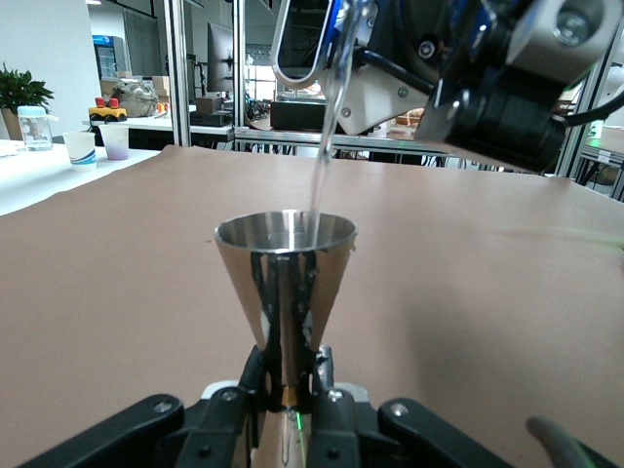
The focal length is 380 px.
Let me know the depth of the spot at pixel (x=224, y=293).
About 413 millimeters.
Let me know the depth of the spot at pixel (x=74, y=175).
About 858 millimeters.
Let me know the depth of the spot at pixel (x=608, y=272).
About 523 millimeters.
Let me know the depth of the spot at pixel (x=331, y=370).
About 141 millimeters.
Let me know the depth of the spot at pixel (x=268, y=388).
About 147 millimeters.
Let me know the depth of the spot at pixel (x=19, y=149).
About 1059 millimeters.
